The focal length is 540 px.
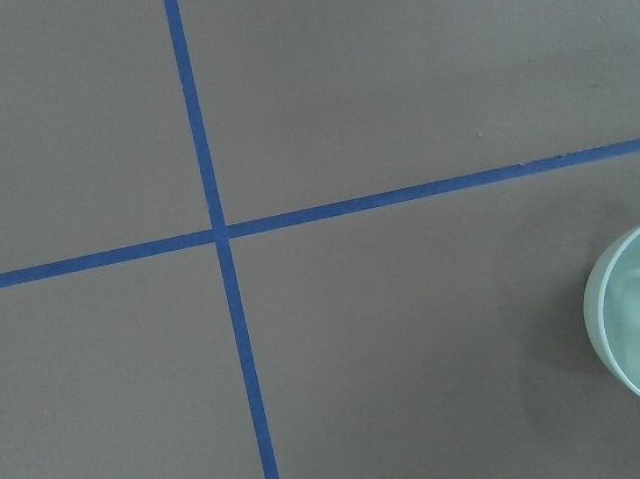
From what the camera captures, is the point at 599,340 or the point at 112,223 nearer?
the point at 599,340

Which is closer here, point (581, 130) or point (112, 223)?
point (112, 223)

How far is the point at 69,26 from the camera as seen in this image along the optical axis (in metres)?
0.39

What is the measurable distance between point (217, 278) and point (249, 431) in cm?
11.4

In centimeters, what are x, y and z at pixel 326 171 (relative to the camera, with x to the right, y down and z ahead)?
(0.5, -5.1, 40.5)

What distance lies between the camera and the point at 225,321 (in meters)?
0.40

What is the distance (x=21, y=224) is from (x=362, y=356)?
266 mm

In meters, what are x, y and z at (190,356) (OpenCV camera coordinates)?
(-0.095, 0.085, 0.394)

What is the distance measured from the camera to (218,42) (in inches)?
15.82

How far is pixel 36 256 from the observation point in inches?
15.25

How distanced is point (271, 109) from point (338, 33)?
0.08m

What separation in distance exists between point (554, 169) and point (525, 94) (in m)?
0.06

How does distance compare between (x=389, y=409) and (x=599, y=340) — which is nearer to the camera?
(x=599, y=340)

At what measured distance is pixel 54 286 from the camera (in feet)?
1.27

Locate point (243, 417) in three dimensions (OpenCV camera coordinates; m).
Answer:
(-0.056, 0.130, 0.396)

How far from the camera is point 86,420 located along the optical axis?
387 mm

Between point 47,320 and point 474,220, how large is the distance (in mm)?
323

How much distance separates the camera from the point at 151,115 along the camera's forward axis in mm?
396

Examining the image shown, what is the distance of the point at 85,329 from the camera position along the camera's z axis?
0.39 m

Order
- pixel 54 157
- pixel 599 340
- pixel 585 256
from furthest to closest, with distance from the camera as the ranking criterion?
1. pixel 585 256
2. pixel 54 157
3. pixel 599 340

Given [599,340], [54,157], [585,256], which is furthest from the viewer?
[585,256]

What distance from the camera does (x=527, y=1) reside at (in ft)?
1.38

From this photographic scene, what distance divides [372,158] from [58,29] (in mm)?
251
